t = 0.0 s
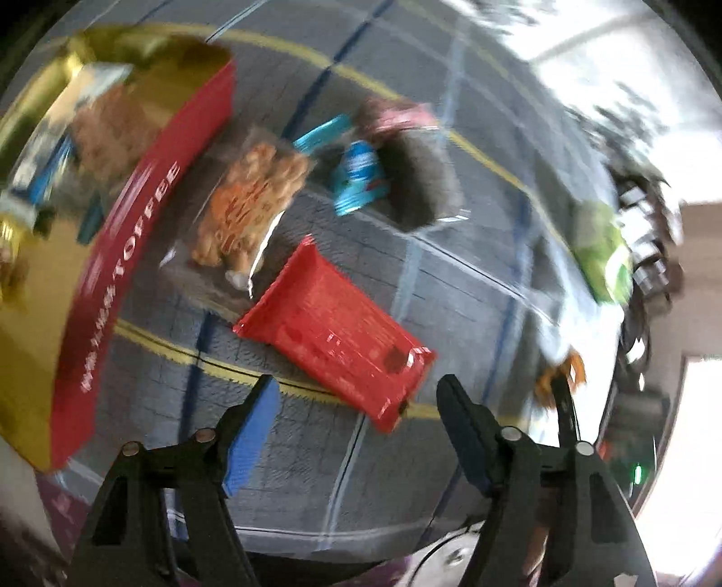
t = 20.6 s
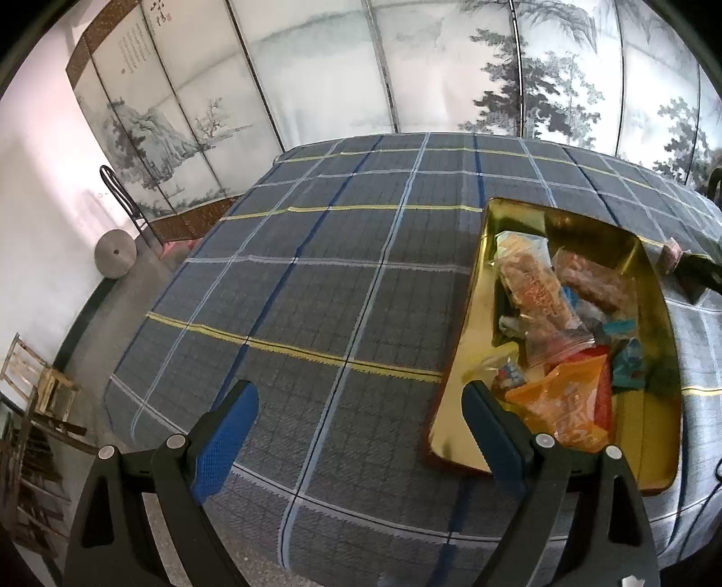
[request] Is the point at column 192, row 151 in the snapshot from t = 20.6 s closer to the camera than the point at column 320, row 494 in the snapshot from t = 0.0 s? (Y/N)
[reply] N.
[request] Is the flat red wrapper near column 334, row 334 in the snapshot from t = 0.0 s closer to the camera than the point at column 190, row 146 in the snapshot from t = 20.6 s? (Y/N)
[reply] Y.
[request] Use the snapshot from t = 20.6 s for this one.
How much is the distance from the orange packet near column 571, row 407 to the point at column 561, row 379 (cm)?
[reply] Approx. 1.8 cm.
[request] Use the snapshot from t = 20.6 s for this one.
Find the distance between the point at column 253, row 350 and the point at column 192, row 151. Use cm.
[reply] Approx. 146.4 cm.
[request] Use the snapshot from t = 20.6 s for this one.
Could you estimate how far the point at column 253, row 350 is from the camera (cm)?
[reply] Approx. 24.0 cm.
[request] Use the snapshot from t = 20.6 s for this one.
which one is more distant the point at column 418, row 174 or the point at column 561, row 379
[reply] The point at column 418, row 174.
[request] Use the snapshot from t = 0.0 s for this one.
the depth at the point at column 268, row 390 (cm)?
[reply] Approx. 9.8 cm.
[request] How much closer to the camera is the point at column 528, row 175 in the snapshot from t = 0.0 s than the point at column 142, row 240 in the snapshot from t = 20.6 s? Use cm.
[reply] 179.5 cm.
